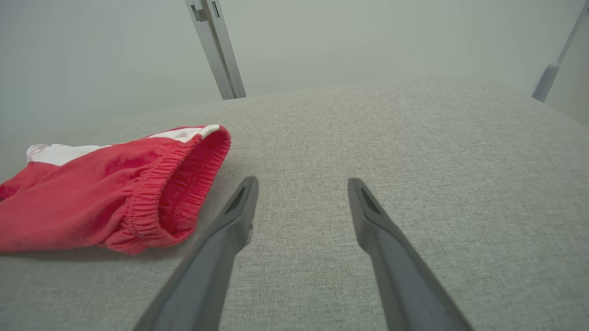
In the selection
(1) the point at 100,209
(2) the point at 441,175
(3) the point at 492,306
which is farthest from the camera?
(2) the point at 441,175

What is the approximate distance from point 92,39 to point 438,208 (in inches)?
33.64

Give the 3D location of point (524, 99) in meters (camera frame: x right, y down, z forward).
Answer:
(0.294, -0.084, 0.278)

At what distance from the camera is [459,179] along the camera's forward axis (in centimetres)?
18.6

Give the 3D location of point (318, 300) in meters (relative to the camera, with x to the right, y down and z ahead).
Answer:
(0.014, 0.083, 0.137)

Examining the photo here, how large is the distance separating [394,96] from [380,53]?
1.245ft

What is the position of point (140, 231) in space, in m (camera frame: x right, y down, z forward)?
(-0.098, 0.043, 0.143)

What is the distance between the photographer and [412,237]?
156 mm

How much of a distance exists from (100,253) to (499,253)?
291 mm

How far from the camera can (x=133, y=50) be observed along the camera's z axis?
0.61 meters

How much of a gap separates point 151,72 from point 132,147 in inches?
23.56

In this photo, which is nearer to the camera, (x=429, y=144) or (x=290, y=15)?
(x=429, y=144)

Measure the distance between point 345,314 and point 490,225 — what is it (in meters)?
0.12

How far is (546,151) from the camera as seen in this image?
0.20m

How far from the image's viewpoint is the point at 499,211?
161 mm

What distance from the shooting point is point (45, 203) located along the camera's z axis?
6.74 inches

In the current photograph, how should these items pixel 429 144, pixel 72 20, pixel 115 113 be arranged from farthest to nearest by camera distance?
pixel 115 113
pixel 72 20
pixel 429 144

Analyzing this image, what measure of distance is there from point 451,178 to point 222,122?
27.3cm

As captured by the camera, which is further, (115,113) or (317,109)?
(115,113)

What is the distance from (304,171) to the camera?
21.6 centimetres

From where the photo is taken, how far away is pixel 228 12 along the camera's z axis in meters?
0.56

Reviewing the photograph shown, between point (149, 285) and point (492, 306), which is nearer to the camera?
point (492, 306)

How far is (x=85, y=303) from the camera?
15.2 centimetres
